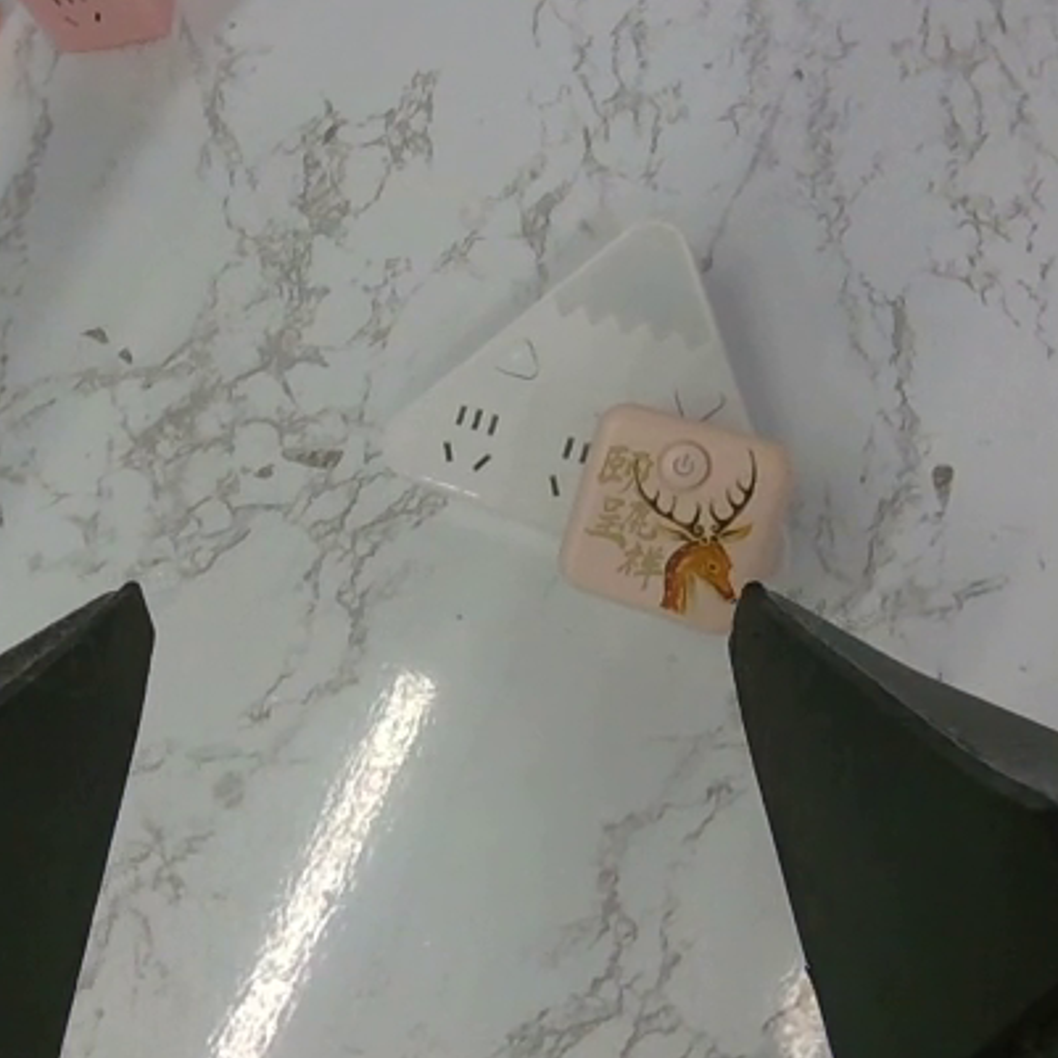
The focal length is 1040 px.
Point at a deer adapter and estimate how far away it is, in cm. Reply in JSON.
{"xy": [676, 515], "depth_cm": 28.9}
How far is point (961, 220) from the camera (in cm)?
39.2
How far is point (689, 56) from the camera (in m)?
0.440
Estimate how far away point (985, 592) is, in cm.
35.2
